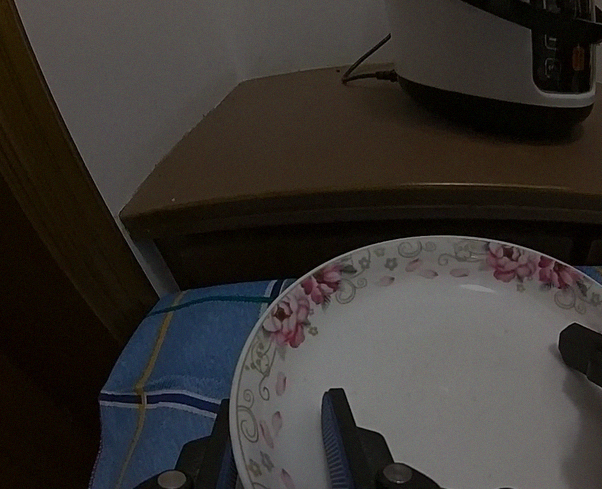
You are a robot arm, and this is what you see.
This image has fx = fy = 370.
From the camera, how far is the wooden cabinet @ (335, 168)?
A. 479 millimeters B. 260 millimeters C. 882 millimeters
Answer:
B.
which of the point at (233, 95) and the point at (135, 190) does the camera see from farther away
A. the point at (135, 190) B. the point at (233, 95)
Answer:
B.
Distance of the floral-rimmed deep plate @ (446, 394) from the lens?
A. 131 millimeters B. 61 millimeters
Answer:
A.
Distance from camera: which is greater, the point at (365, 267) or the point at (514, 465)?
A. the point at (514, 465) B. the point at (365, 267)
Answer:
B.
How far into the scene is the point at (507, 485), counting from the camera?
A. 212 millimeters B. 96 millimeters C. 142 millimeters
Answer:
B.
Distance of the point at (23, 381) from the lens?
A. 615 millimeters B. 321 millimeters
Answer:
B.
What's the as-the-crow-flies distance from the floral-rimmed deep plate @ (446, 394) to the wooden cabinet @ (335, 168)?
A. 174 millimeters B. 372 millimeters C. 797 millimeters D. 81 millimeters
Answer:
A.
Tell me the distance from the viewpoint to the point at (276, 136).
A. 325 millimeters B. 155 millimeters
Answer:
A.
